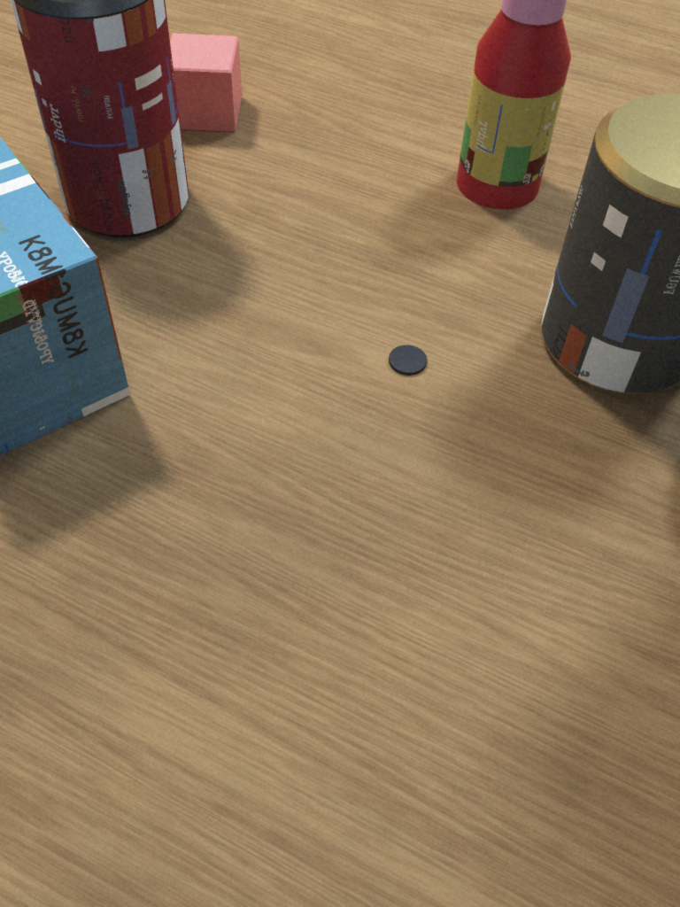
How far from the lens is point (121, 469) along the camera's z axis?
38.0 centimetres

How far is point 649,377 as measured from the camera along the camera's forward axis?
40.0cm

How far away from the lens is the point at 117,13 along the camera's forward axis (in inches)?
14.89

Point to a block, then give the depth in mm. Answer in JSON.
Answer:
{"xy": [207, 81], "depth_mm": 504}

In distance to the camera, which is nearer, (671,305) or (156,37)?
(671,305)

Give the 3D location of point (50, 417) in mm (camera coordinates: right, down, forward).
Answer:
(-124, -15, 384)

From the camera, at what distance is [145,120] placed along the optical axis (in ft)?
1.382

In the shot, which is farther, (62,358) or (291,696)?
(62,358)

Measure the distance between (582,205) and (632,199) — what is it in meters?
0.032

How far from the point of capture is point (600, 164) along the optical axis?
0.346 meters

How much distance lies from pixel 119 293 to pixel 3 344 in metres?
0.110

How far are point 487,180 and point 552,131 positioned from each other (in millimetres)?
40

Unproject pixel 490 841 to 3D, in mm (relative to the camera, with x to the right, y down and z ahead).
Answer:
(49, 127, 294)

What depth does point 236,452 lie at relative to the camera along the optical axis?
1.271 feet

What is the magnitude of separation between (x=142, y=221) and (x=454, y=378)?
0.592ft

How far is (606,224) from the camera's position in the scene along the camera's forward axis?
35.4 cm

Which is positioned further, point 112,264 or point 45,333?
point 112,264

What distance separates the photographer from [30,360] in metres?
0.356
